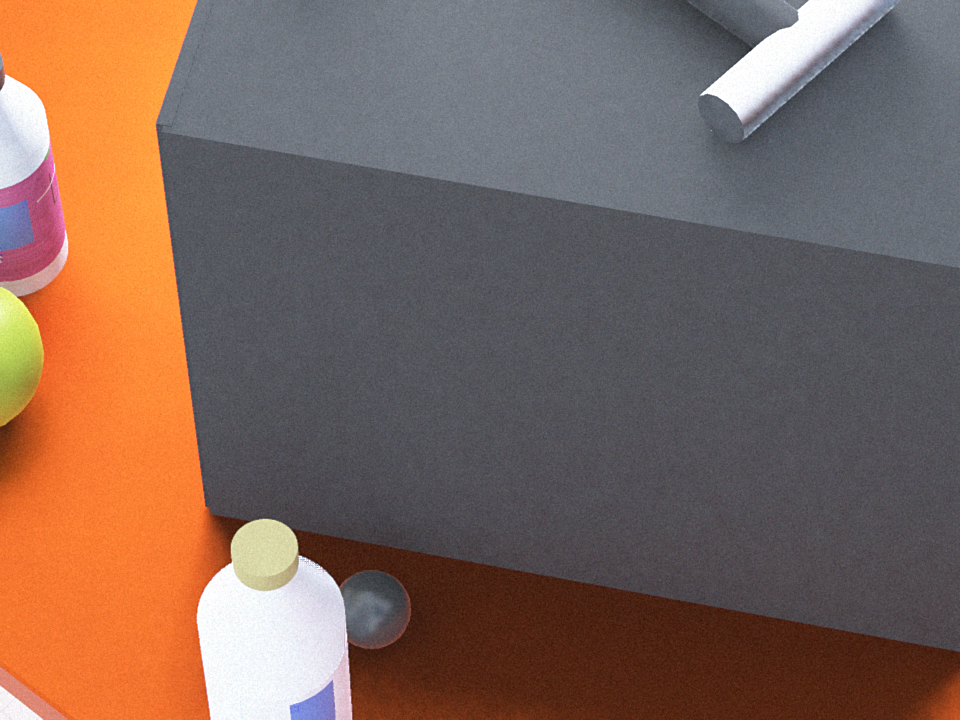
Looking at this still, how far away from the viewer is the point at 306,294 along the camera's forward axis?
1506 millimetres

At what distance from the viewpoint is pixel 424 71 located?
4.736 feet

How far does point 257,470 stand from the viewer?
164.7 centimetres

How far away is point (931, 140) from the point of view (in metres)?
1.422

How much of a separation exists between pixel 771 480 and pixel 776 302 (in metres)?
0.147

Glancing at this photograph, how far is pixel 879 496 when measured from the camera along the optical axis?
1.545 m

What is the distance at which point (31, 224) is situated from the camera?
1.726m

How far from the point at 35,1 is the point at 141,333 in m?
0.247

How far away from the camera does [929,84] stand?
144.0 centimetres

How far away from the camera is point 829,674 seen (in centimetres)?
164.1

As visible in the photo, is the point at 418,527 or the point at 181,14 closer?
the point at 418,527

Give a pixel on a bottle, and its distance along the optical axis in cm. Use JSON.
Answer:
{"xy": [274, 633], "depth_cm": 146.7}

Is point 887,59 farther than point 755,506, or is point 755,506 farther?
point 755,506

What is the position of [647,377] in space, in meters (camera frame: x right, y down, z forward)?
(0.078, 0.008, 1.503)

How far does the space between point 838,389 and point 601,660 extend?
24.0 centimetres

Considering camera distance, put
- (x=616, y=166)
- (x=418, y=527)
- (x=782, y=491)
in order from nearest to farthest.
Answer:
(x=616, y=166), (x=782, y=491), (x=418, y=527)

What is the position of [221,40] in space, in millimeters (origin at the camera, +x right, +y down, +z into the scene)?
(-116, -144, 1453)

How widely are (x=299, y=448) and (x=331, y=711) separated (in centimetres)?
15.3
